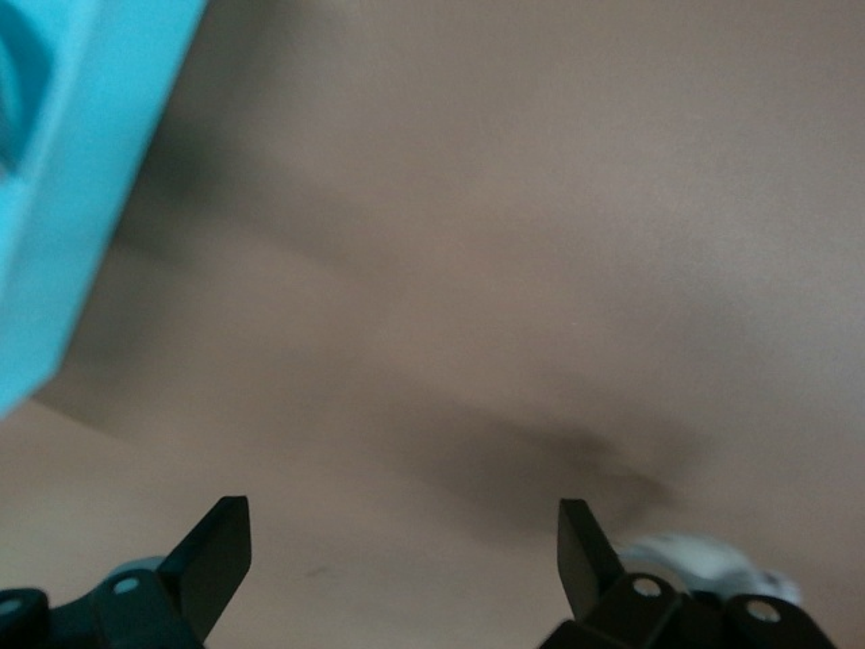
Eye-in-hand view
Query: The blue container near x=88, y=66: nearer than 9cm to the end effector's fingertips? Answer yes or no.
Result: No
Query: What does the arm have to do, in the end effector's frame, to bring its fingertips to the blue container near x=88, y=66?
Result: Left 12.9cm, up 16.3cm and forward 5.7cm
